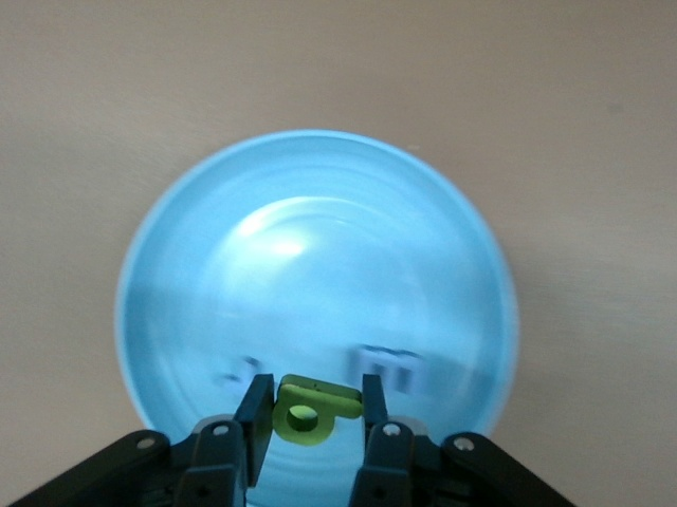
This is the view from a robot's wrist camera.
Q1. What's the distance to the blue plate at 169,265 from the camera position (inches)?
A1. 8.7 in

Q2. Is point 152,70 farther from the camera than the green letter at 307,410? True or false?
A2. True

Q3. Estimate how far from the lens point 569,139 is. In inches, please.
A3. 8.7 in

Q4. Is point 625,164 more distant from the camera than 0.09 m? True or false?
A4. True

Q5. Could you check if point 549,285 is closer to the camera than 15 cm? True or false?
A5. False

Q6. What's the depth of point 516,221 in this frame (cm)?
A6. 22.5 cm

